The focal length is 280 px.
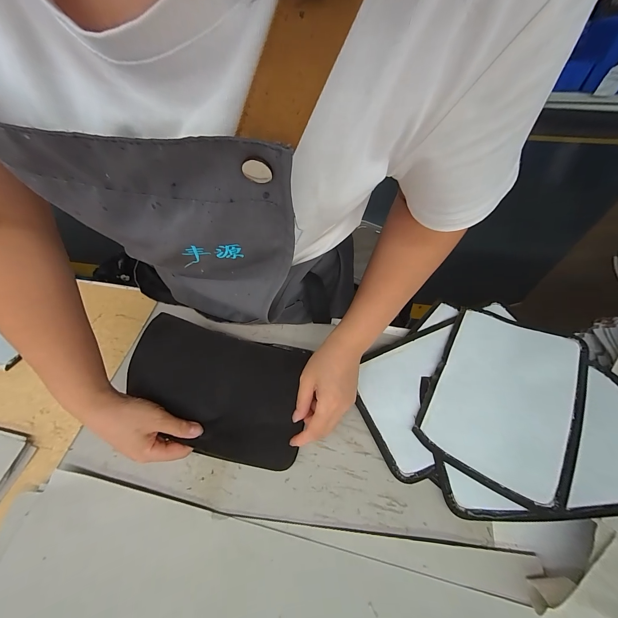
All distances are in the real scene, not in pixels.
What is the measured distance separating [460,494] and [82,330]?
1.424 ft

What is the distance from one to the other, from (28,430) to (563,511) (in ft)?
2.014

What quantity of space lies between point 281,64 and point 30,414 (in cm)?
50.6

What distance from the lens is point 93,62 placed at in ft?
0.421

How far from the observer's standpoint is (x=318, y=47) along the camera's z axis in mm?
111

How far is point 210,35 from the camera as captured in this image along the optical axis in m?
0.118

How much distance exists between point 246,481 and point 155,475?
0.107m

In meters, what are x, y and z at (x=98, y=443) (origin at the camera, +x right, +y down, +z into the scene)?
(-0.265, 0.169, 0.352)

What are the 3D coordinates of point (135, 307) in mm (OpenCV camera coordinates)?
(-294, -3, 473)

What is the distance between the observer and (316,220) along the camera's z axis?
0.180 meters

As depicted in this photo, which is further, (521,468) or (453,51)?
(521,468)

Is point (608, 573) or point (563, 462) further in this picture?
point (563, 462)

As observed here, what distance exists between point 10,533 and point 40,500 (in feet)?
0.104

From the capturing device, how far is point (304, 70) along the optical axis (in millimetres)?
116

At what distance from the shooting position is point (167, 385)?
34.5 centimetres

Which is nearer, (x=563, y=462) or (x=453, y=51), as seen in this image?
(x=453, y=51)

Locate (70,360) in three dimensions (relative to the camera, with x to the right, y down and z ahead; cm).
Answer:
(-23.4, 5.1, 27.5)

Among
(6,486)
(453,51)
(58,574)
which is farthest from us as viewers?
(6,486)

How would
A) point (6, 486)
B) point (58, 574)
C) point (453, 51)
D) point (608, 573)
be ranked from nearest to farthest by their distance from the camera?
point (453, 51)
point (608, 573)
point (58, 574)
point (6, 486)

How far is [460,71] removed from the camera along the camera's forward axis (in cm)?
12.9

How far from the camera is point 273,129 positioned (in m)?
0.128

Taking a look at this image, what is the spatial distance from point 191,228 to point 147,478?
1.038 ft

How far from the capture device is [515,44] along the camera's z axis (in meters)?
0.119
